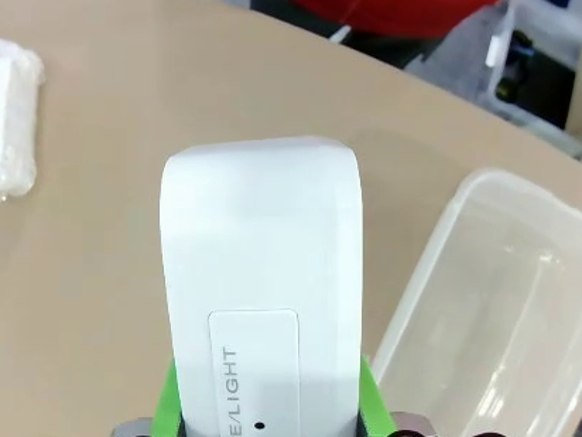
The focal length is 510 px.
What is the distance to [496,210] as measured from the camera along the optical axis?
0.552 metres

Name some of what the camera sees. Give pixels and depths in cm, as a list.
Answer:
- tub (505,316): 55.2 cm

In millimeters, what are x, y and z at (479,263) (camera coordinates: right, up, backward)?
(214, -50, -555)

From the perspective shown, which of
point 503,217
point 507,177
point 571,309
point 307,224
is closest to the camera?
point 307,224

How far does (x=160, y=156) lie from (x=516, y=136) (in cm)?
40.9

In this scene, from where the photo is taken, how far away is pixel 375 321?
548 mm

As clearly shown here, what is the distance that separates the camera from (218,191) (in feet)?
0.348

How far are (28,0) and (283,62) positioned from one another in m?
0.336

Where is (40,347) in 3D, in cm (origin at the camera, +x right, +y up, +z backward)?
(-29.2, -14.9, -53.7)

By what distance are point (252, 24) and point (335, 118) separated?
144 mm

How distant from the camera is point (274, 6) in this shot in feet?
2.732

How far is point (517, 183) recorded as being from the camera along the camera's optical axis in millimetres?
454

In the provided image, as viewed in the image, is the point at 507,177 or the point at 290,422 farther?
the point at 507,177

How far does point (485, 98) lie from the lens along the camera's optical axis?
141.3 cm

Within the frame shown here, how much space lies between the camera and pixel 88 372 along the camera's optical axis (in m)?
0.538

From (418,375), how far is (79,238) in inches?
16.25

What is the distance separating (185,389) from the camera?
112mm

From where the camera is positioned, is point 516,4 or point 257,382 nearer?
point 257,382
